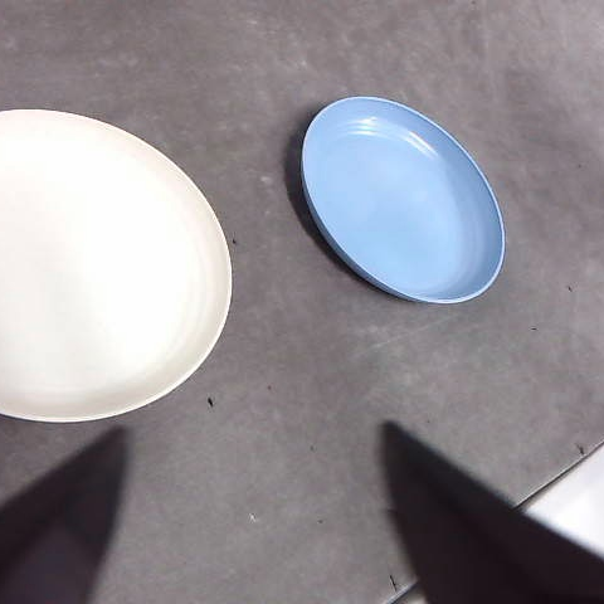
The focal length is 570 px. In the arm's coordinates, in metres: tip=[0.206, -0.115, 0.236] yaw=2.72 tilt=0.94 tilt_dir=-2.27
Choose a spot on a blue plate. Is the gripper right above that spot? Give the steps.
Blue plate: pixel (402, 201)
Where the gripper would land: (110, 560)
Error right in the image ≈ 0.212 m
Error up in the image ≈ 0.294 m
Image right, in the arm's axes = (cos(yaw), sin(yaw)) = (cos(2.72), sin(2.72)) = (-0.912, 0.409)
Image up, in the arm's axes = (-sin(yaw), cos(yaw)) = (-0.409, -0.912)
Move = error right · image right + error up · image up = 0.212 · (-0.912, 0.409) + 0.294 · (-0.409, -0.912) = (-0.314, -0.181) m
Target = tip + move = (0.206, -0.115) + (-0.314, -0.181) = (-0.108, -0.296) m
Length of the move = √((-0.314)² + (-0.181)²) = 0.362 m
Lined up (within 0.02 m)? 0.362 ≥ 0.02, so no
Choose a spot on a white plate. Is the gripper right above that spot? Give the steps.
White plate: pixel (47, 263)
Where the gripper would land: (110, 560)
Error right in the image ≈ -0.062 m
Error up in the image ≈ 0.162 m
Image right, in the arm's axes = (cos(yaw), sin(yaw)) = (cos(2.72), sin(2.72)) = (-0.912, 0.409)
Image up, in the arm's axes = (-sin(yaw), cos(yaw)) = (-0.409, -0.912)
Move = error right · image right + error up · image up = -0.062 · (-0.912, 0.409) + 0.162 · (-0.409, -0.912) = (-0.010, -0.173) m
Target = tip + move = (0.206, -0.115) + (-0.010, -0.173) = (0.196, -0.288) m
Length of the move = √((-0.010)² + (-0.173)²) = 0.173 m
Lined up (within 0.02 m)? 0.173 ≥ 0.02, so no
